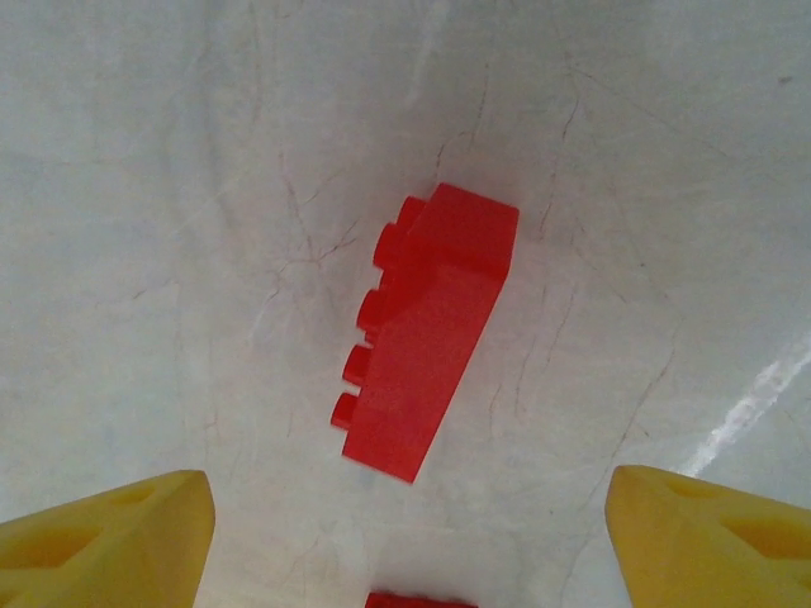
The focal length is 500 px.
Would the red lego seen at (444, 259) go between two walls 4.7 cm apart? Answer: Yes
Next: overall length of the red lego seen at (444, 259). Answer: 6.8 cm
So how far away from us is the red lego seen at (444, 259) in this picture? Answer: 8.9 cm
